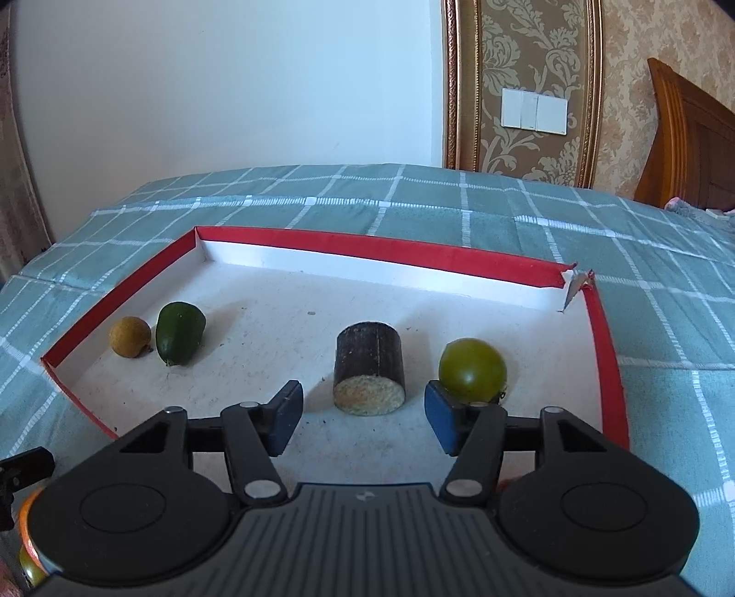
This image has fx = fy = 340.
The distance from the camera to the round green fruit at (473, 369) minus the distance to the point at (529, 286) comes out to -2.7 inches.
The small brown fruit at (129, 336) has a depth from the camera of 7.3 inches.
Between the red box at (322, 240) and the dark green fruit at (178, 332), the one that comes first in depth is the dark green fruit.
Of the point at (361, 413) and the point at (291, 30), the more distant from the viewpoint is the point at (291, 30).
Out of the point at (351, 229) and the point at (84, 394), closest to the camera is the point at (84, 394).
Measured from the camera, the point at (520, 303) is 8.6 inches away.
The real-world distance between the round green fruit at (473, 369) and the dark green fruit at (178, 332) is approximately 6.4 inches.
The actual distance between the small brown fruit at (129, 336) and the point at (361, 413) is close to 6.2 inches.
